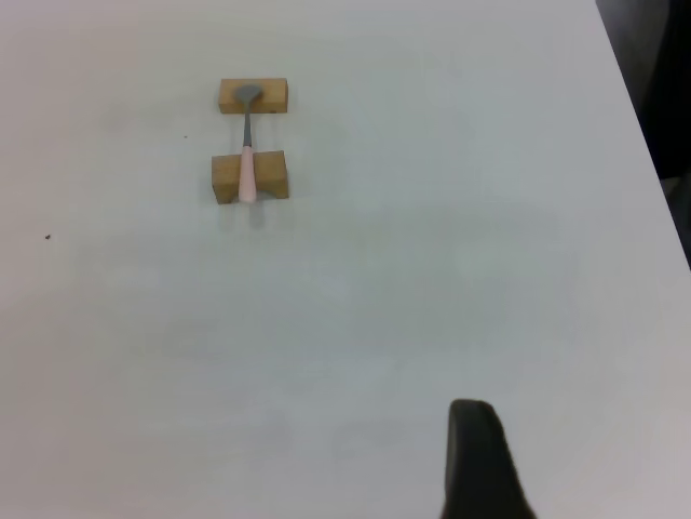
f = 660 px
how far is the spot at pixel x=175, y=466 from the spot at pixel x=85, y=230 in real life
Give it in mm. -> 213 millimeters
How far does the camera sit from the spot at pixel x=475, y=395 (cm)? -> 48.2 centimeters
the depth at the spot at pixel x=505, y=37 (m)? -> 0.656 meters
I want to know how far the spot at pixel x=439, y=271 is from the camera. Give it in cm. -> 53.0 centimeters
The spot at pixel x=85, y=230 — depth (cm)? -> 54.7 centimeters
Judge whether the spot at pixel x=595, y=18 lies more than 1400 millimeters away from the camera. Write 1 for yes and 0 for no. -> 0
